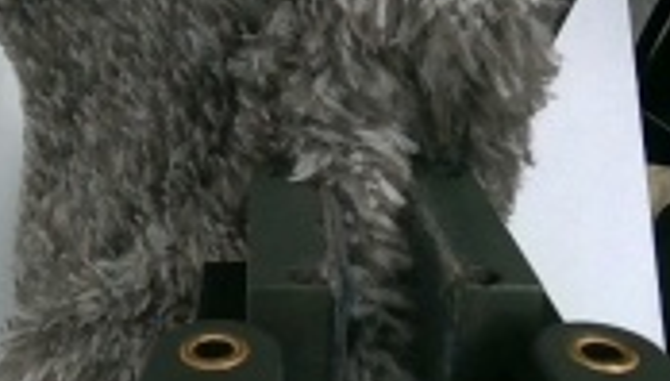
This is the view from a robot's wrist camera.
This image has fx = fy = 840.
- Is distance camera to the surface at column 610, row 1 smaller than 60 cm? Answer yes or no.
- yes
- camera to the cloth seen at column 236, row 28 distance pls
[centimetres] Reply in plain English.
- Relative to the camera, the cloth seen at column 236, row 28 sits at a depth of 11.4 cm.
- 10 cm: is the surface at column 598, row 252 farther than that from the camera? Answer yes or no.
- yes
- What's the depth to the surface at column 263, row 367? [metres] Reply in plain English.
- The camera sees the surface at column 263, row 367 at a depth of 0.070 m.
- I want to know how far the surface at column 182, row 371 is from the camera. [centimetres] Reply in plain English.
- Measured from the camera, the surface at column 182, row 371 is 6.9 cm away.
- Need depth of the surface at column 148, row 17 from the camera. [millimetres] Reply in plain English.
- In camera coordinates, the surface at column 148, row 17 has a depth of 120 mm.
